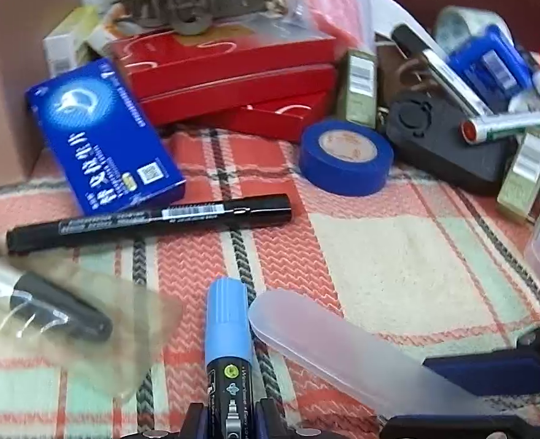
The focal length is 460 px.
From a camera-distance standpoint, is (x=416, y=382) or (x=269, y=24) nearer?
(x=416, y=382)

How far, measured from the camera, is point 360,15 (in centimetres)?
33.7

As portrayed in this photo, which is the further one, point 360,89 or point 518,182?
point 360,89

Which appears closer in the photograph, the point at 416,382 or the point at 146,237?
the point at 416,382

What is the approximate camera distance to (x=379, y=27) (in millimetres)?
369

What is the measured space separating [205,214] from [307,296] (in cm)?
6.4

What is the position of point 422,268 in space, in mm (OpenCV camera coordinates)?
(79, 23, 228)

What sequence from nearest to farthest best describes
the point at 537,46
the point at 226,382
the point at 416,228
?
the point at 226,382, the point at 416,228, the point at 537,46

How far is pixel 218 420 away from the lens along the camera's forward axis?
0.426ft

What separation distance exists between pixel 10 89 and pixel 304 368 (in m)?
0.21

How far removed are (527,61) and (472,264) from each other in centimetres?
24.0

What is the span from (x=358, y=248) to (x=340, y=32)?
0.17 m

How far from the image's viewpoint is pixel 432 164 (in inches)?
11.24

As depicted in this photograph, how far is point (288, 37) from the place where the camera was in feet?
0.95

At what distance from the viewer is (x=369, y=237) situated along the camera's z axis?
0.793 ft

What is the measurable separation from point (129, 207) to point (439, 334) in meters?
0.16

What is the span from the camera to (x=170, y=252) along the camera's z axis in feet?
0.73

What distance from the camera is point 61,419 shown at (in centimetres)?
14.7

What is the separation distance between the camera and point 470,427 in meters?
0.12

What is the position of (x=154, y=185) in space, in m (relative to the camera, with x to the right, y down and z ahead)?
(-0.059, -0.018, 0.232)

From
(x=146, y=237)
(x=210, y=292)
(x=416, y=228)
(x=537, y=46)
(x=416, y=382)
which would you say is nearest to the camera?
(x=416, y=382)

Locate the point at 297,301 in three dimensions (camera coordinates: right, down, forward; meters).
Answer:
(0.012, 0.035, 0.195)

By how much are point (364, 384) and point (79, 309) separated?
119 millimetres
